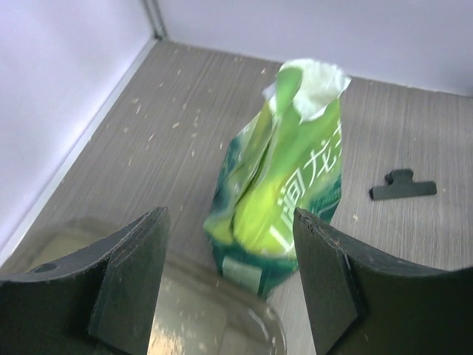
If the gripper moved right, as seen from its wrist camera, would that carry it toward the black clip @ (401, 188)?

yes

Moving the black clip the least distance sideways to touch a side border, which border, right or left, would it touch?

right

